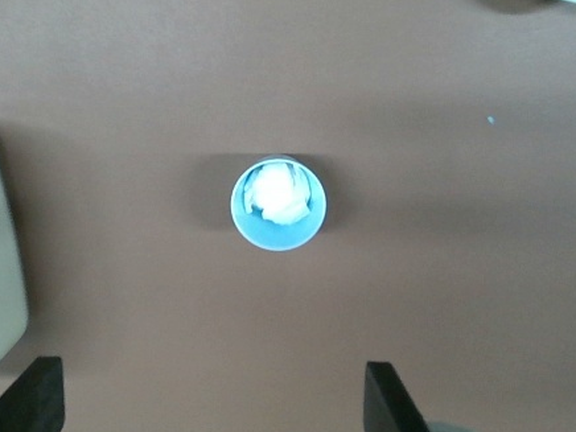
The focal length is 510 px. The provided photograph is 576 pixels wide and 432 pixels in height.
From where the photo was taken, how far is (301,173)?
0.467m

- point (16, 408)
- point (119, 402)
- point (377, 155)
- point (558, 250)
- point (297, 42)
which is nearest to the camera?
point (16, 408)

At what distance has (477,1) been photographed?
0.458 metres

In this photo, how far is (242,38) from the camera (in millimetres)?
459

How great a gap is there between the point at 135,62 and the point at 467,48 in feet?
0.996

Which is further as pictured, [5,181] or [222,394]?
[222,394]

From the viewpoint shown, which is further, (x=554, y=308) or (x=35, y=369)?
(x=554, y=308)

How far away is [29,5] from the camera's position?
442mm

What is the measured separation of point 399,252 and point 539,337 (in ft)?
0.580

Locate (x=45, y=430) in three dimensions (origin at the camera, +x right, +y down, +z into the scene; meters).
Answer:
(-0.066, 0.058, 0.135)

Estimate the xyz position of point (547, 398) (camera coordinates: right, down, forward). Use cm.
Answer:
(27.7, 19.5, 57.8)

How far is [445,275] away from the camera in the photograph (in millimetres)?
533

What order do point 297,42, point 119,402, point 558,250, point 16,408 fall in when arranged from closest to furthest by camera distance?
point 16,408, point 297,42, point 558,250, point 119,402

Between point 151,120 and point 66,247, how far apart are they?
0.160 m

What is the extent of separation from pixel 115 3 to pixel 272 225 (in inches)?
9.75

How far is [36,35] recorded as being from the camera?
1.475 ft

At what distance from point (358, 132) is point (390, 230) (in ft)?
0.339

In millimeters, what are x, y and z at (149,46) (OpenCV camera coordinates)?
(-128, -156, 458)

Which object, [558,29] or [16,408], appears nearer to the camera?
[16,408]

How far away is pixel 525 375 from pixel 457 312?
0.107m

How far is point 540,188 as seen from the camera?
0.509 meters

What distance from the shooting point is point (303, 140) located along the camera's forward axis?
0.489 metres

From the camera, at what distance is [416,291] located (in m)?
0.537
